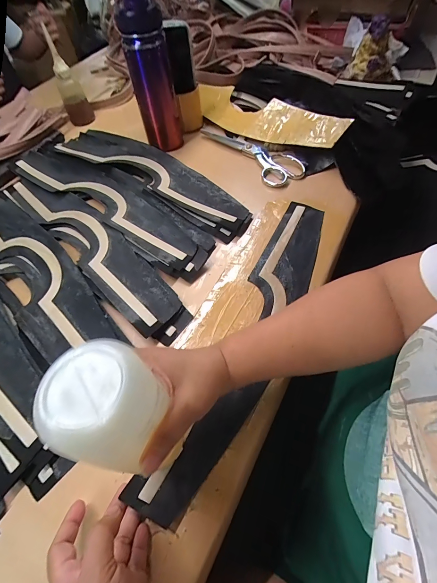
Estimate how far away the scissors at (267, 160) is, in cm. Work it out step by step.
Edges: (201, 133), (305, 169)
Real size across the line of sight ≈ 21.1 cm
Size in pixels = √((305 − 201)² + (169 − 133)²) = 110 px
Focal length ≈ 290 px
Depth = focal length × real size / size in pixels = 290 × 21.1 / 110 = 55.6 cm
